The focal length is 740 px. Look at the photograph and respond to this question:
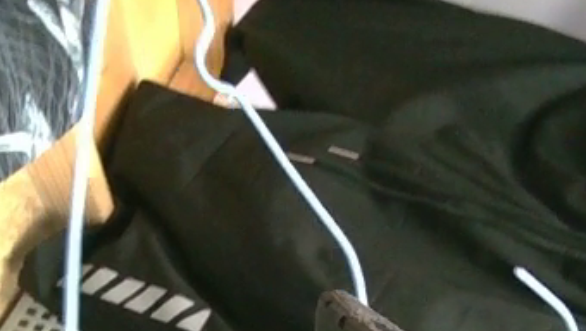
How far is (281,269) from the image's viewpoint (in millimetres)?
458

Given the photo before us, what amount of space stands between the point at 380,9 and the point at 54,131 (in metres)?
0.367

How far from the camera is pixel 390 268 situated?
0.459 m

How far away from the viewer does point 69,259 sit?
1.562 feet

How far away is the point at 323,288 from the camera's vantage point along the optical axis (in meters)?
0.446

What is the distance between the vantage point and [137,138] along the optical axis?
54.9 centimetres

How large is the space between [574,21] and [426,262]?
298 millimetres

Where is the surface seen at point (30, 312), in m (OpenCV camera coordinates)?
(-0.191, 0.107, 0.514)

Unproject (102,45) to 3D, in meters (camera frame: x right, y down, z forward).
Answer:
(-0.139, -0.087, 0.524)

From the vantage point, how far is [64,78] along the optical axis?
1.219ft

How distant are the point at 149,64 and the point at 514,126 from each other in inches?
11.62

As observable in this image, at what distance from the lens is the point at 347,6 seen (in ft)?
2.219

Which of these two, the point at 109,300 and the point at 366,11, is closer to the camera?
the point at 109,300

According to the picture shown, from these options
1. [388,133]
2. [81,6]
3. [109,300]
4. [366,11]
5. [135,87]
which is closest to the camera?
[81,6]

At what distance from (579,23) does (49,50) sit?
18.49 inches

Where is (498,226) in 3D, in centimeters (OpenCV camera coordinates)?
(12.9, 4.0, 50.0)

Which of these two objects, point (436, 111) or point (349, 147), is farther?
point (436, 111)

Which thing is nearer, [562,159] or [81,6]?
[81,6]

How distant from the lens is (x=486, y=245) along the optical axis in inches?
19.38

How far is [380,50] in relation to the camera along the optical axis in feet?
2.088

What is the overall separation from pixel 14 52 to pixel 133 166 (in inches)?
7.78

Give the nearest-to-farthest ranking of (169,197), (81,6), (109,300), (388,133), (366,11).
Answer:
(81,6) < (109,300) < (169,197) < (388,133) < (366,11)

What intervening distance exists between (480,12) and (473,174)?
0.193m
